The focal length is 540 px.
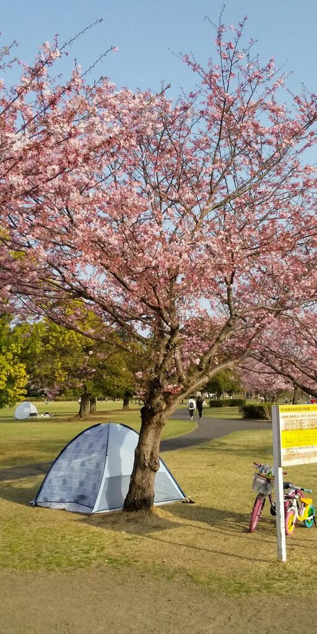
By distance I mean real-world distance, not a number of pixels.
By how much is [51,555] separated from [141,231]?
546 cm

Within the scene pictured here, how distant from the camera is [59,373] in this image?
34969 millimetres

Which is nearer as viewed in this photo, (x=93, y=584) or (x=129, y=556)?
(x=93, y=584)

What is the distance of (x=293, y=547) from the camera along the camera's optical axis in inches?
322

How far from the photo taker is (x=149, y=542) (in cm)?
849

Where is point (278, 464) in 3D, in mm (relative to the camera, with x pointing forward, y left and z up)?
(7359, -1627, -1996)

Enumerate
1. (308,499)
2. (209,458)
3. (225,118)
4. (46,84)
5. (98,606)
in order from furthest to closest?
(209,458) → (225,118) → (308,499) → (46,84) → (98,606)

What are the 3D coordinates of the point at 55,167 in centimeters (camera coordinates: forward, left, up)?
(716, 136, 198)

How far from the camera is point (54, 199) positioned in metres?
8.96

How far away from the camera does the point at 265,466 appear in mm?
9461

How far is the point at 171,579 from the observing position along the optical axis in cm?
668

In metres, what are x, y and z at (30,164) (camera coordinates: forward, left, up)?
(7.54, 1.79, 2.12)

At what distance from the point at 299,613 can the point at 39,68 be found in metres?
6.95

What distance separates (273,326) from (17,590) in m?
11.1

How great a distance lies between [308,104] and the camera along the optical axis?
11320 millimetres

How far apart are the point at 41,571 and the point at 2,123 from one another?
5740 mm

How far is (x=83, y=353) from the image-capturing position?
4034 centimetres

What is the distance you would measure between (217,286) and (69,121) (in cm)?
568

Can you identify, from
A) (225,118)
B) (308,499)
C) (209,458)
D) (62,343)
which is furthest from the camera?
(62,343)

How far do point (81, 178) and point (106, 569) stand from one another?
6.09 metres

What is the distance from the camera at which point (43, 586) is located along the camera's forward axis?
6.41 metres

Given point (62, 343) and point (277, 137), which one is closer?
point (277, 137)

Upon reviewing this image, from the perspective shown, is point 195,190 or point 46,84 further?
point 195,190
